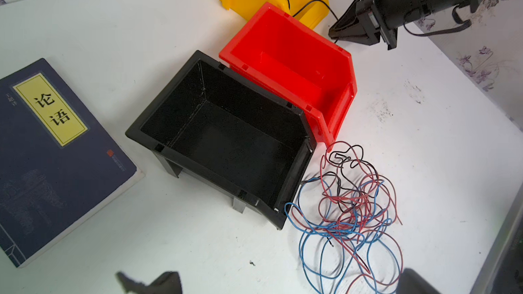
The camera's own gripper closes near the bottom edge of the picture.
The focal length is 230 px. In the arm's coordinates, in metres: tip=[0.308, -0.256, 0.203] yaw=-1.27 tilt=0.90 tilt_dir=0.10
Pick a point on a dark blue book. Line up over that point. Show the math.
Dark blue book: at (50, 167)
Spot straight below the gripper: (250, 265)
Error right in the image ≈ -0.220 m
Error up in the image ≈ 0.091 m
Image right, in the arm's axes = (cos(yaw), sin(yaw)) = (cos(-1.27), sin(-1.27)) = (0.296, -0.955)
Image up, in the arm's axes = (-sin(yaw), cos(yaw)) = (0.955, 0.296)
Move = error right × image right + error up × image up = -0.220 × (0.296, -0.955) + 0.091 × (0.955, 0.296) = (0.022, 0.237) m
Target = tip + move = (0.308, -0.256) + (0.022, 0.237) = (0.330, -0.019) m
Distance to move = √(0.022² + 0.237²) = 0.238 m
Lined up already (within 0.02 m)? 0.238 ≥ 0.02, so no
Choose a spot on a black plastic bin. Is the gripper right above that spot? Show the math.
Black plastic bin: at (218, 129)
Spot straight below the gripper: (250, 265)
Error right in the image ≈ -0.054 m
Error up in the image ≈ 0.160 m
Image right, in the arm's axes = (cos(yaw), sin(yaw)) = (cos(-1.27), sin(-1.27)) = (0.296, -0.955)
Image up, in the arm's axes = (-sin(yaw), cos(yaw)) = (0.955, 0.296)
Move = error right × image right + error up × image up = -0.054 × (0.296, -0.955) + 0.160 × (0.955, 0.296) = (0.137, 0.099) m
Target = tip + move = (0.308, -0.256) + (0.137, 0.099) = (0.445, -0.157) m
Distance to move = √(0.137² + 0.099²) = 0.169 m
Lined up (within 0.02 m)? 0.169 ≥ 0.02, so no
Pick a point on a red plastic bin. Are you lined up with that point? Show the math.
Red plastic bin: at (276, 52)
Spot straight below the gripper: (250, 265)
Error right in the image ≈ 0.021 m
Error up in the image ≈ 0.291 m
Image right, in the arm's axes = (cos(yaw), sin(yaw)) = (cos(-1.27), sin(-1.27)) = (0.296, -0.955)
Image up, in the arm's axes = (-sin(yaw), cos(yaw)) = (0.955, 0.296)
Move = error right × image right + error up × image up = 0.021 × (0.296, -0.955) + 0.291 × (0.955, 0.296) = (0.284, 0.066) m
Target = tip + move = (0.308, -0.256) + (0.284, 0.066) = (0.592, -0.190) m
Distance to move = √(0.284² + 0.066²) = 0.292 m
Lined up (within 0.02 m)? 0.292 ≥ 0.02, so no
